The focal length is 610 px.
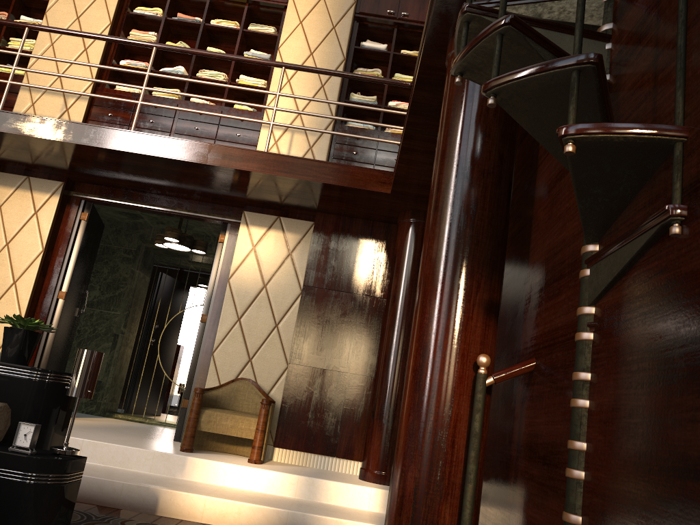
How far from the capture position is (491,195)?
2.18 m

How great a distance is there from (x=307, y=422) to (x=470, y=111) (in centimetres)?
290

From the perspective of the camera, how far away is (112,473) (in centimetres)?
352

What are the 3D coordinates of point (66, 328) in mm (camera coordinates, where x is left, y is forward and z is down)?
(2426, 5191, 565)

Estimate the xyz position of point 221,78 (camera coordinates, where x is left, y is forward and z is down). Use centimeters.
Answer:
(114, 541, -164)

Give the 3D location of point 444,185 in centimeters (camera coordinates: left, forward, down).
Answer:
(-35, 223, -28)

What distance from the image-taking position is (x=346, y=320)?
4.64 m

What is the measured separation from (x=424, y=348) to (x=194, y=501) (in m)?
1.91

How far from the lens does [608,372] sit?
139 cm

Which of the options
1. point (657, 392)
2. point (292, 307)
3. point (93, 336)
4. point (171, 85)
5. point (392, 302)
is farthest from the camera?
point (93, 336)

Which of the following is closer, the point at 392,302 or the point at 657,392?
the point at 657,392

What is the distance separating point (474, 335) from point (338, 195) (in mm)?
2523

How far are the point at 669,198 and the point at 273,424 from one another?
3.77m

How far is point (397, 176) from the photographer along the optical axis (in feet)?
12.8

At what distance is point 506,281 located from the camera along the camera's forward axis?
2.51m

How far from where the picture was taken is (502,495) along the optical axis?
81.8 inches

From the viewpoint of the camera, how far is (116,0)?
5409mm

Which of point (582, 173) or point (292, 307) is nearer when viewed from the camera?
point (582, 173)

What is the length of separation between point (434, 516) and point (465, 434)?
27cm

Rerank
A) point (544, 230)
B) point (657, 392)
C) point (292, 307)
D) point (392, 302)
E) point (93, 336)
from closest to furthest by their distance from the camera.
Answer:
point (657, 392) < point (544, 230) < point (392, 302) < point (292, 307) < point (93, 336)

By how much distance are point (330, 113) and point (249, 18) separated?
1.37 meters

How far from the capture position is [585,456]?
1.44 meters

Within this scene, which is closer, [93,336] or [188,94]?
[188,94]
